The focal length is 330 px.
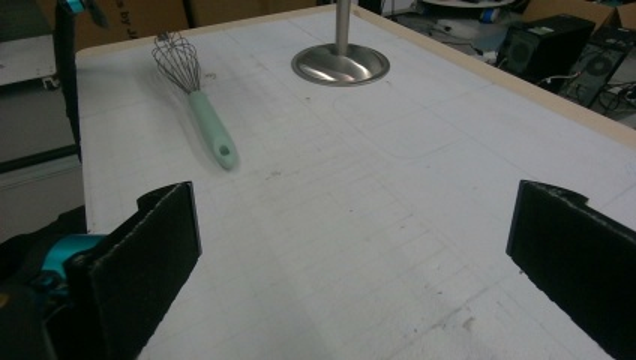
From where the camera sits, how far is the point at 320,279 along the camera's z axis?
23.3 centimetres

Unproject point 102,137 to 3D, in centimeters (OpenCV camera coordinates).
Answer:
(-24.0, -4.7, 36.2)

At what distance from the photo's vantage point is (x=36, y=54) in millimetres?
1899

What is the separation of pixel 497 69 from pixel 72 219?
625 millimetres

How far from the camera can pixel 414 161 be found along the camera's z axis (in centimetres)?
32.8

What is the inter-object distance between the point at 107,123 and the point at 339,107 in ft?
0.911

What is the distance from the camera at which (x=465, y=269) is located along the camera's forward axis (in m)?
0.238

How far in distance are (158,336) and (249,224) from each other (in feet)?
0.331

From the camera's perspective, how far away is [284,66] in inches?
19.29

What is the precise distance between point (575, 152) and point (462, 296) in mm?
232

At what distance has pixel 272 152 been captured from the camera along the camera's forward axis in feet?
1.114

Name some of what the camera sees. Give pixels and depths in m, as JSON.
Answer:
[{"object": "whisk", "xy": [197, 96], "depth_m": 0.372}]

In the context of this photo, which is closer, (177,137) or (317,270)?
(317,270)

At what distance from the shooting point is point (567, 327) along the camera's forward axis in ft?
0.677

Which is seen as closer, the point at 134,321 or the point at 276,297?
the point at 134,321

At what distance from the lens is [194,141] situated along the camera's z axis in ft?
1.164

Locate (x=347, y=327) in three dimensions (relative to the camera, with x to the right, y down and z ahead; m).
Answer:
(0.019, 0.095, 0.208)
